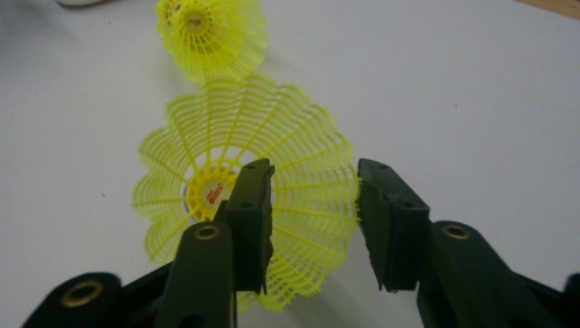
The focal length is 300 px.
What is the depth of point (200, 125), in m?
0.120
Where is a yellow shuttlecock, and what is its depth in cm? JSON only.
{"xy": [212, 30], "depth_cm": 22.2}
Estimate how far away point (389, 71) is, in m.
0.216
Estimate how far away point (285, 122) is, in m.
0.126
